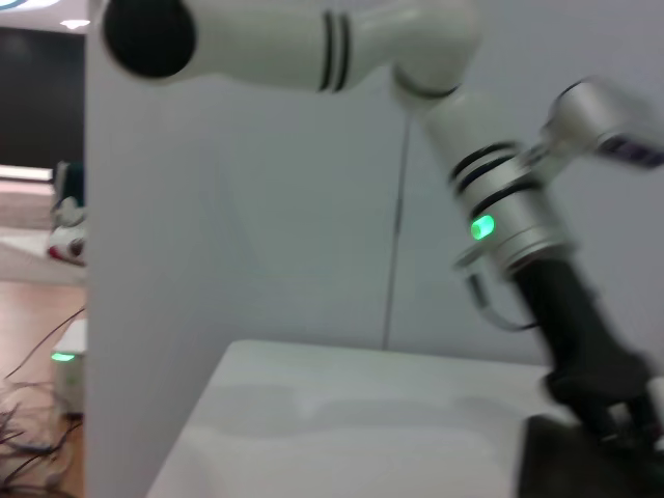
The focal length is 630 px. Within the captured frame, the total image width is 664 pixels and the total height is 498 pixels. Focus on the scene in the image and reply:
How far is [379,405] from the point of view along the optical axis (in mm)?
652

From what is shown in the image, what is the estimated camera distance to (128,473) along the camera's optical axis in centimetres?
83.0

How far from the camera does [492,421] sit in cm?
64.4

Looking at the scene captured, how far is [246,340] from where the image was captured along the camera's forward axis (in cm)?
78.5

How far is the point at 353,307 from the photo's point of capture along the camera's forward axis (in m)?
0.797

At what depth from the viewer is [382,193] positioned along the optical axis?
2.507 feet

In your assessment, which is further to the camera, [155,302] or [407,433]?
[155,302]

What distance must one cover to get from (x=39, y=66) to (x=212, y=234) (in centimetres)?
198.4

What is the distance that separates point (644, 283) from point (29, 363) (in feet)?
5.701

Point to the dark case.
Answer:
(581,461)

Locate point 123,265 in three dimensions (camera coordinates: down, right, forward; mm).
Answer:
(18, -263, 772)

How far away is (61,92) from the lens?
239.1cm

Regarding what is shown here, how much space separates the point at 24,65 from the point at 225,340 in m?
2.043

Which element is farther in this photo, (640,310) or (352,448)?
(640,310)

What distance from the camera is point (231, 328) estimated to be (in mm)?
797

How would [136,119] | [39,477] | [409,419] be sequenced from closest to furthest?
[409,419]
[136,119]
[39,477]

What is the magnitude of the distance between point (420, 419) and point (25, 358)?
165.9 centimetres

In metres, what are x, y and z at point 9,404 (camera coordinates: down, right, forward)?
(0.408, -0.874, 1.686)
